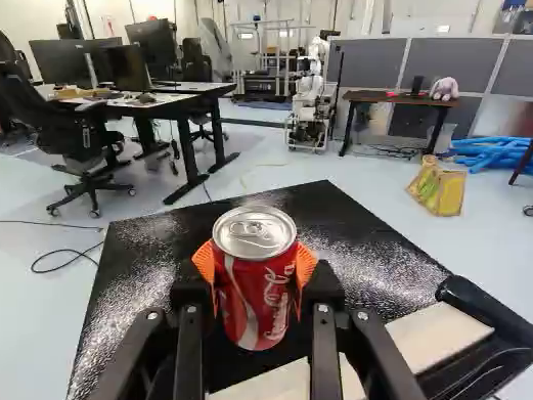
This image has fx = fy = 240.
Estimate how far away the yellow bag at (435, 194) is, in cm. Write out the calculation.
Physical size ≈ 30.3 cm
Edges: (428, 209), (447, 171)
Size in the image = sqrt((447 - 428)^2 + (209 - 171)^2) = 42 px
Distance = focal length * physical size / size in the image = 240 * 30.3 / 42 = 173.1 cm
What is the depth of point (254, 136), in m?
3.650
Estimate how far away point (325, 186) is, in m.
0.549
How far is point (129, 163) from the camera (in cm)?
279.6
